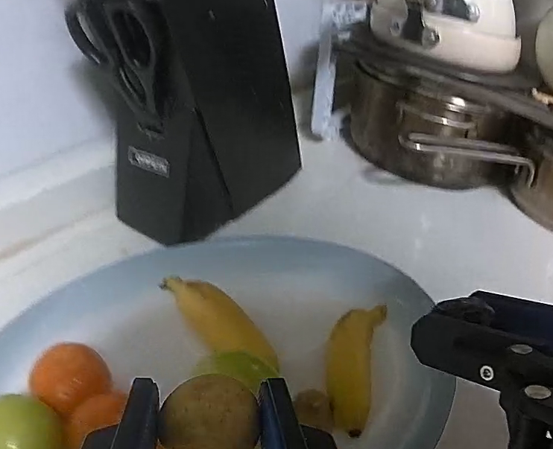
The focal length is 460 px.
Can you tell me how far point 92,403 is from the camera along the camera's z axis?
18.8cm

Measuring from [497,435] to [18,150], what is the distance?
404 mm

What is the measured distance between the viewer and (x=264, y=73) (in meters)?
0.344

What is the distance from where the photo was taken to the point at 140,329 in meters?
0.281

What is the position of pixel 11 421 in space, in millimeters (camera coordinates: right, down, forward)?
(-118, 88, 168)

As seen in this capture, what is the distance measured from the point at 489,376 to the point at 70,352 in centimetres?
19.8

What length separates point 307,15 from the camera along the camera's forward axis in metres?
0.515

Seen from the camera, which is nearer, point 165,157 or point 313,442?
point 313,442

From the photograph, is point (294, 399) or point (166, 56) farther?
point (166, 56)

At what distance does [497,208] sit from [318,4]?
316mm

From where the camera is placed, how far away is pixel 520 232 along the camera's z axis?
431 millimetres

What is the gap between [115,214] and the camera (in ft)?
1.251

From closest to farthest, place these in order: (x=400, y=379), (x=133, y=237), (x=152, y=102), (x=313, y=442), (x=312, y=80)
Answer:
(x=313, y=442) → (x=400, y=379) → (x=152, y=102) → (x=133, y=237) → (x=312, y=80)

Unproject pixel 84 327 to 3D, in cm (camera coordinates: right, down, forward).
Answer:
(-12.3, 6.5, 27.2)

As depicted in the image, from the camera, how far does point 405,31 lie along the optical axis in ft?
1.397

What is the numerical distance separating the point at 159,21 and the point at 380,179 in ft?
1.014

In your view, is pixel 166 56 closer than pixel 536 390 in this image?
No

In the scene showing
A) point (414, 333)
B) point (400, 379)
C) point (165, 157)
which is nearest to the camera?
point (414, 333)

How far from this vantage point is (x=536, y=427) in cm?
7.9

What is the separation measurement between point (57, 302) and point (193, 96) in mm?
162

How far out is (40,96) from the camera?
1.050ft

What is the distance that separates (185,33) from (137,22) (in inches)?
1.21

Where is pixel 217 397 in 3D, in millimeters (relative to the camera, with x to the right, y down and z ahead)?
(-14, 43, 107)
